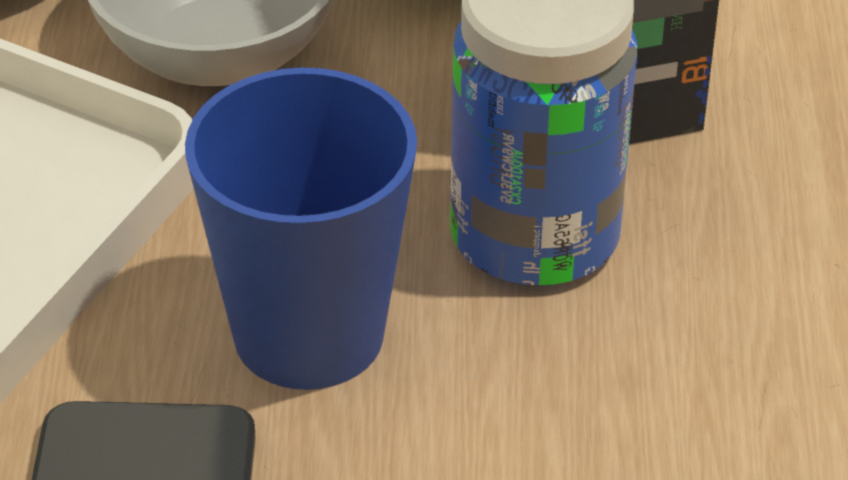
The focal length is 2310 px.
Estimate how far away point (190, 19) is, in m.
0.908
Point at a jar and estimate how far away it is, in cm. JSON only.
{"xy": [541, 135], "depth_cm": 75.3}
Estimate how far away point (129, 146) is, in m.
0.856
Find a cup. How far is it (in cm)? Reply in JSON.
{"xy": [308, 265], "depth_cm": 72.1}
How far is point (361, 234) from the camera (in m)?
0.718
